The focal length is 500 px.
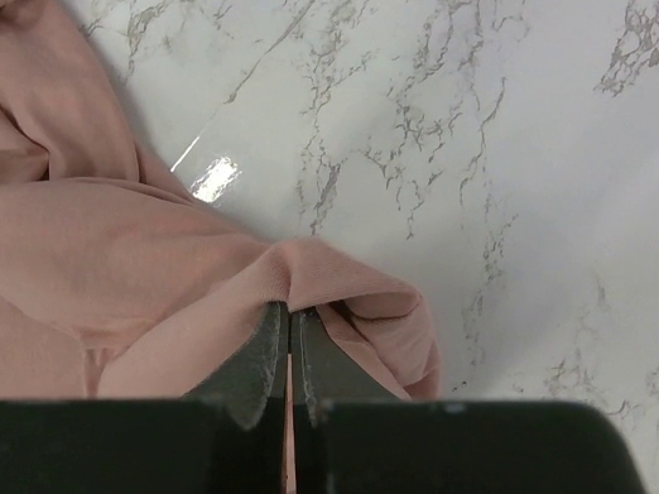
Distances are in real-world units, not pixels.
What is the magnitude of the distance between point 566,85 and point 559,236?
79mm

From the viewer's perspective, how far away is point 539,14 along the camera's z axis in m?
0.262

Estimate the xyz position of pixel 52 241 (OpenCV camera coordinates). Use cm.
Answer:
(-14.2, -0.3, 24.3)

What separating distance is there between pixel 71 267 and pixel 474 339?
215 millimetres

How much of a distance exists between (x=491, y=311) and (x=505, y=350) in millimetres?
22

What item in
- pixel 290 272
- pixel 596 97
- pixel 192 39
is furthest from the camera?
pixel 192 39

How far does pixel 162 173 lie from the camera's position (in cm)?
28.1

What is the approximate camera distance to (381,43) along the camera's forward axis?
270mm

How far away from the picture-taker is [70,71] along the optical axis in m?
0.268

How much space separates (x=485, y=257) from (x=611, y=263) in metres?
0.063

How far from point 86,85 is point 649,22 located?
0.984 feet

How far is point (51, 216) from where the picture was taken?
24.3 centimetres

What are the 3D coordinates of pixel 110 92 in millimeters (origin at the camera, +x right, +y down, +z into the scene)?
(-125, -88, 272)

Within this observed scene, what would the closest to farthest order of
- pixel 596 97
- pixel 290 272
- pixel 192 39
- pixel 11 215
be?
pixel 290 272 < pixel 11 215 < pixel 596 97 < pixel 192 39

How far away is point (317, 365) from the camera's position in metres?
0.094

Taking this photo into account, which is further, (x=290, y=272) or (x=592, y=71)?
(x=592, y=71)

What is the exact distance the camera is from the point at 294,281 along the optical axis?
0.454ft

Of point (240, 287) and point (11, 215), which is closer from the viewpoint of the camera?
point (240, 287)

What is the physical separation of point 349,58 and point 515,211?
0.122 meters

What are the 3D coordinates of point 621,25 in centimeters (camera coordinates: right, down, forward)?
(14.9, -11.3, 25.8)

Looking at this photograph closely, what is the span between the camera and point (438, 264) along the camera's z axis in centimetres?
27.2

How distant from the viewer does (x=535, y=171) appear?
265 millimetres

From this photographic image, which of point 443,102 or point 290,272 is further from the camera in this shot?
point 443,102
